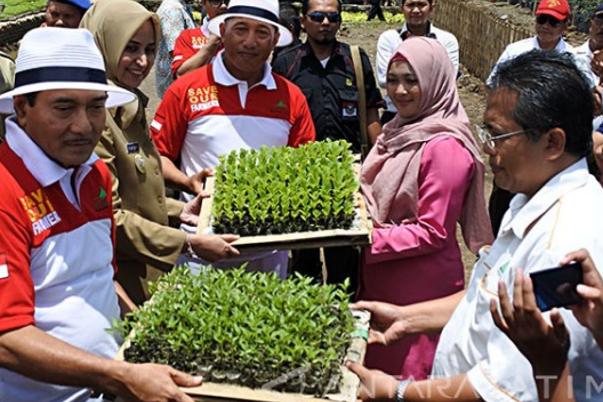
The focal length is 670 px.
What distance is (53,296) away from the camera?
2.32 metres

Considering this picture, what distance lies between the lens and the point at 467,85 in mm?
13446

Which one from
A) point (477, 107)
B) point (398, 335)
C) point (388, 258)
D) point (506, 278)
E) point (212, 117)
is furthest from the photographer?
point (477, 107)

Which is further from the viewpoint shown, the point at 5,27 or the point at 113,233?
the point at 5,27

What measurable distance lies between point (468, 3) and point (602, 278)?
1686cm

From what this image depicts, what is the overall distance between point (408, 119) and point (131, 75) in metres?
1.45

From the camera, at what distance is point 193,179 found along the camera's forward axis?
386cm

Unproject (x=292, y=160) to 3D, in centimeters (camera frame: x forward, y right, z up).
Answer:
(341, -5, 21)

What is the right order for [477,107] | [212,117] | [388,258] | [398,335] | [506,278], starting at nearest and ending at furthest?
[506,278] → [398,335] → [388,258] → [212,117] → [477,107]

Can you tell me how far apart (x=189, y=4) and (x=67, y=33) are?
5244 millimetres

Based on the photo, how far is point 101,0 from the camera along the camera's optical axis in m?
3.59

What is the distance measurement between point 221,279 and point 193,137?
1.66 metres

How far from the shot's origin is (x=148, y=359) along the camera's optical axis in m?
2.25

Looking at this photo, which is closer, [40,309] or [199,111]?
[40,309]

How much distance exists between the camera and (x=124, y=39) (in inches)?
131

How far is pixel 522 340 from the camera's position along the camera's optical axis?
1.79m

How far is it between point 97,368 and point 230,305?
1.60ft

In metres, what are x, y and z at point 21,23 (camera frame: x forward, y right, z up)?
(15.07, -6.38, 4.04)

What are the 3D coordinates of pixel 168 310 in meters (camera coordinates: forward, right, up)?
(2.32, -0.47, -0.38)

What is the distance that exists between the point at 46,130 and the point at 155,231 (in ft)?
3.22

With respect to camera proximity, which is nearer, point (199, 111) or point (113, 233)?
point (113, 233)

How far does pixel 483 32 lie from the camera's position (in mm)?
13349

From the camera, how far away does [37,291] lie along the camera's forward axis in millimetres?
2280
